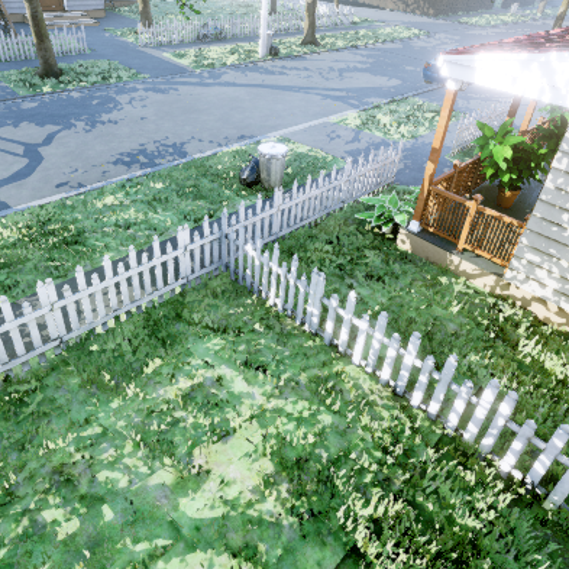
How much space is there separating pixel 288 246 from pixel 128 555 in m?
5.46

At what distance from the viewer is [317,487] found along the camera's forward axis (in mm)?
5002

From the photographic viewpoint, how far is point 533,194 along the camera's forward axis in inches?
398

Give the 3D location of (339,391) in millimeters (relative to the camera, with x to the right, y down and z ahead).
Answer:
(700, 1330, 6059)

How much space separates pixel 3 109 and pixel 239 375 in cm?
1251

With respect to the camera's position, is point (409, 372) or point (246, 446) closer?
point (246, 446)

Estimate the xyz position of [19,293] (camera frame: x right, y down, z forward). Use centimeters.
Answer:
(-409, 10, 719)

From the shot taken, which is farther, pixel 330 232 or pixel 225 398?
pixel 330 232

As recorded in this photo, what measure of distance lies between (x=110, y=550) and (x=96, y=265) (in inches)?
182

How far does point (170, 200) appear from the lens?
967 cm

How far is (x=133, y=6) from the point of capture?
91.3 ft

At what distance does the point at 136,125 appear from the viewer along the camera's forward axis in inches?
520

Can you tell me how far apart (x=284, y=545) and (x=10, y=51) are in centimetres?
1979

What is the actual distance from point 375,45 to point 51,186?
21949 mm

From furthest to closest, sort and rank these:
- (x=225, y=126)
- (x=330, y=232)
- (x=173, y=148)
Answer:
(x=225, y=126), (x=173, y=148), (x=330, y=232)

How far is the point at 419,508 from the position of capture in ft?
16.6

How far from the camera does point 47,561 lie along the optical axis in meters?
4.39

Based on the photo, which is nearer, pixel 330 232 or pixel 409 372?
pixel 409 372

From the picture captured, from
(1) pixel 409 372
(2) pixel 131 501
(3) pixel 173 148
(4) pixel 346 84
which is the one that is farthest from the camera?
(4) pixel 346 84

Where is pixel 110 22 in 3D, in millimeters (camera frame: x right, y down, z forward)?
(-9460, -14306, 23884)

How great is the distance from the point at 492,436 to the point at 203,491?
3.14 m

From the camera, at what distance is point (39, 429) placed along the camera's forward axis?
5289 millimetres

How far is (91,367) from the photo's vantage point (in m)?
6.17
